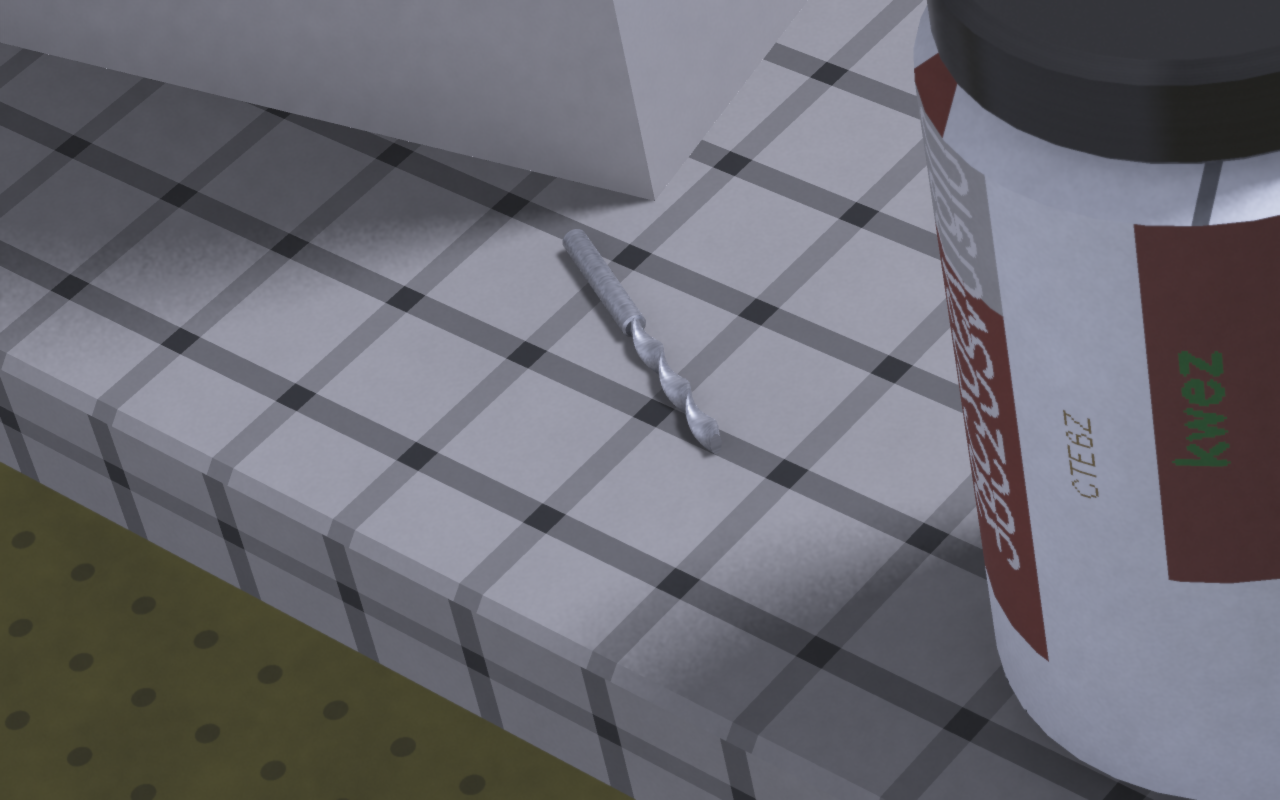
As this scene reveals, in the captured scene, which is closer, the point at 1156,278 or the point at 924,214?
the point at 1156,278

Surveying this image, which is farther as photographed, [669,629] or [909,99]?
[909,99]

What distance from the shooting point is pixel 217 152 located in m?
0.643

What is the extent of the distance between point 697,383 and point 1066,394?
0.130 meters

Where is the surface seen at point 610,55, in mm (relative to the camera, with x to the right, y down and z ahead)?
(-5, -53, 598)

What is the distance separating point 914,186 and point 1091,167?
0.171m

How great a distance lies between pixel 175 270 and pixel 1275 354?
0.230 metres

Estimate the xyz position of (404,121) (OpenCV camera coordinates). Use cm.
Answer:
(-3.8, -4.5, 63.4)

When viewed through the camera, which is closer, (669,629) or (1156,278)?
(1156,278)

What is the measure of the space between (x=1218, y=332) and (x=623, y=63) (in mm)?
173

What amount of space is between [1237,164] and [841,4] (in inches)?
8.58

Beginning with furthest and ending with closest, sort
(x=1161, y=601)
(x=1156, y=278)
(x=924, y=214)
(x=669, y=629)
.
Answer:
(x=924, y=214), (x=669, y=629), (x=1161, y=601), (x=1156, y=278)

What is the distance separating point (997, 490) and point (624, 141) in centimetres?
14.0

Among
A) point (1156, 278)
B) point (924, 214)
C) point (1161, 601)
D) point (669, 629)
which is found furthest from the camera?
point (924, 214)

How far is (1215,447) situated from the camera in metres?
0.457

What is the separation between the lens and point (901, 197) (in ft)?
1.991

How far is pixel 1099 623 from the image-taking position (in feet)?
1.597

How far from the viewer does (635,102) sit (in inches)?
23.72

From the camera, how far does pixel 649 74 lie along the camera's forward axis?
1.983 feet

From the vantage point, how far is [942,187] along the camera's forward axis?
460mm

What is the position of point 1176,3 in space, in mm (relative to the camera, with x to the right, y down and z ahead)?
(59, -44, 431)

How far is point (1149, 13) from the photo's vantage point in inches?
16.93

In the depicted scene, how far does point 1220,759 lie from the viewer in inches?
19.52
